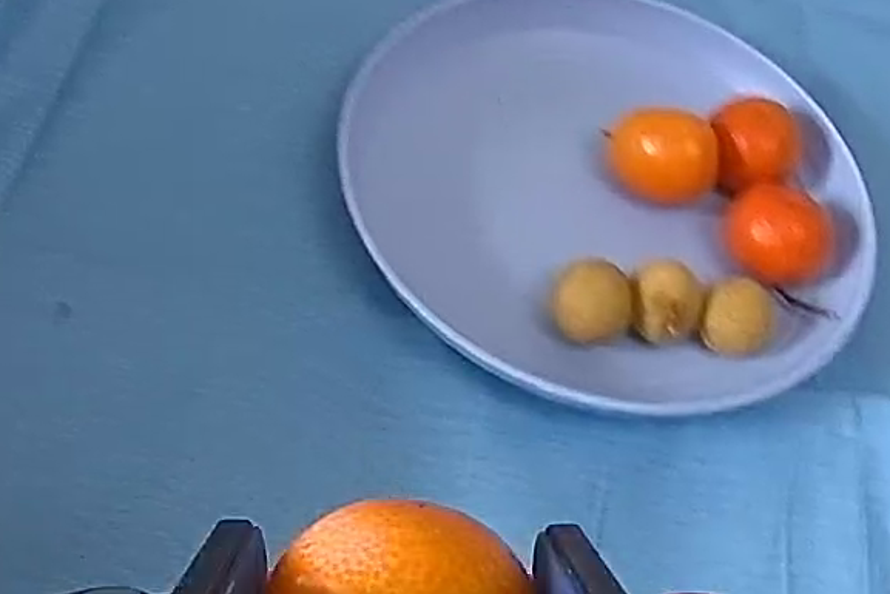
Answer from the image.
[request] If a robot wrongly reported which side of the small yellow fruit at [588, 303] the tomato at [776, 226] is on, what did it report, right or left?
[reply] Left.
[request] If the arm must approach the tomato at [776, 226] from the side without crossing over the small yellow fruit at [588, 303] in the image, should it come from the right or left?
[reply] Right.
[request] With a single light equally far from each, which of the lilac plate at [468, 136] or the tomato at [776, 226] would shade a tinier patch of the surface behind it?
[reply] The tomato.
[request] If only a small saucer is free to put one down on, which would fit on it less easily, the lilac plate at [468, 136] or the tomato at [776, 226]?
[reply] The lilac plate.
